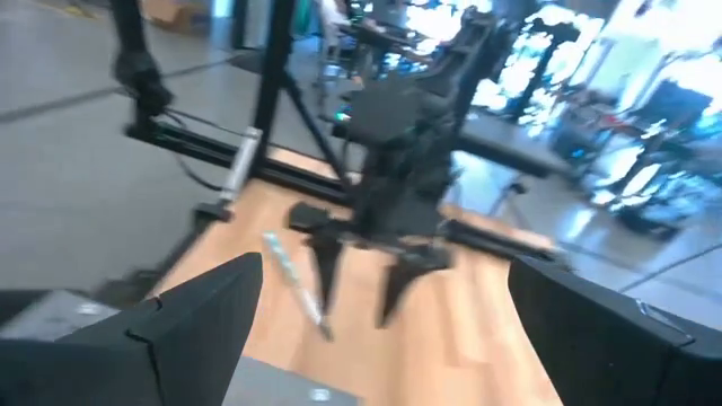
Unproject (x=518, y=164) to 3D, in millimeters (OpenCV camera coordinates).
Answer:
(482, -125, 1095)

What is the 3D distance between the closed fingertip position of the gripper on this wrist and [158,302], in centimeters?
6.2

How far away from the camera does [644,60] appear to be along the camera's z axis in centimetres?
400.4

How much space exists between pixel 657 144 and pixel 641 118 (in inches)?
13.15

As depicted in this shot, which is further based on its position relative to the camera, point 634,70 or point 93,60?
point 634,70

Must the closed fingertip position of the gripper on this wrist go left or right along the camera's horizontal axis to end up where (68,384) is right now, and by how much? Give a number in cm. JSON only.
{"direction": "left", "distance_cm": 4.5}

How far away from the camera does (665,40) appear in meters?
3.96

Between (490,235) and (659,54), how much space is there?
4.61 m

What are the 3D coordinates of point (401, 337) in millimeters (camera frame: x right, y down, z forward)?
(62, 191, 528)

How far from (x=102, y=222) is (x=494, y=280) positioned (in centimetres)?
176.5

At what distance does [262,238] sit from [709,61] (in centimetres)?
518.0

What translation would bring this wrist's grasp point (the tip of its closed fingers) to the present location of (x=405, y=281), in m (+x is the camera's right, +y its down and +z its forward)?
(0.039, 0.060, 0.270)

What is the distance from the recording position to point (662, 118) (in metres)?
3.84

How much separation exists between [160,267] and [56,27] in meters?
4.83

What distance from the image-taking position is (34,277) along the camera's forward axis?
1358 mm

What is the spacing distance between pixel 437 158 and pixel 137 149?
248.4 cm

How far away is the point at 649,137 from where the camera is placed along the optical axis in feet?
12.84

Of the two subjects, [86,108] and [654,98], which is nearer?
[86,108]

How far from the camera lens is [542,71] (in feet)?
4.52

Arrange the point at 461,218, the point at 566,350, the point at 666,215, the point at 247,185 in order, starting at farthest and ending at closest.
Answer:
the point at 666,215 > the point at 461,218 > the point at 247,185 > the point at 566,350

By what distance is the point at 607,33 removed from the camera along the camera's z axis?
4089 millimetres

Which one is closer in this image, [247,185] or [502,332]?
[502,332]

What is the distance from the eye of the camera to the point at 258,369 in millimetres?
254

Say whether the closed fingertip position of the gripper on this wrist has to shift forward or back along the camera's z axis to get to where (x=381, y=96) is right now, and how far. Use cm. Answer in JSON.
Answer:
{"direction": "forward", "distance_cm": 23.3}

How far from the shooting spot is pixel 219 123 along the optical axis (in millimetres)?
3150

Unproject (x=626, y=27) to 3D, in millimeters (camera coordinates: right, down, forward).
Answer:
(3003, -1990, 4039)

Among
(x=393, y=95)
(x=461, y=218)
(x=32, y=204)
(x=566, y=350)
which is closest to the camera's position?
(x=566, y=350)
